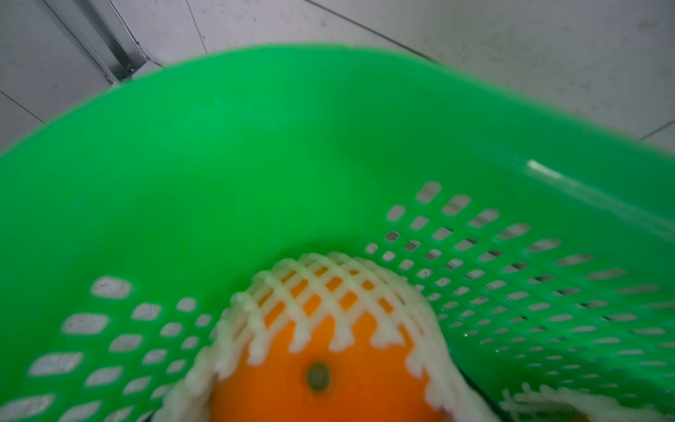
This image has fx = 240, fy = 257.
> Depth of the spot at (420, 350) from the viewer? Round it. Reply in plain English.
7 cm, roughly.
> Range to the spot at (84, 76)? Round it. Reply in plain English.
Approximately 18 cm.
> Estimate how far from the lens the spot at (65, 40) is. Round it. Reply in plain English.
The camera is 16 cm from the spot at (65, 40).
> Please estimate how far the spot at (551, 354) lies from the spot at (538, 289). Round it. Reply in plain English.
My estimate is 4 cm.
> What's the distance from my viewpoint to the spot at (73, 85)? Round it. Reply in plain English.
Somewhere near 18 cm.
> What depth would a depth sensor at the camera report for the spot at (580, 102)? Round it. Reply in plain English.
Roughly 8 cm from the viewpoint.
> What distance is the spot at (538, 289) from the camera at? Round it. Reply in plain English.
Somewhere near 7 cm.
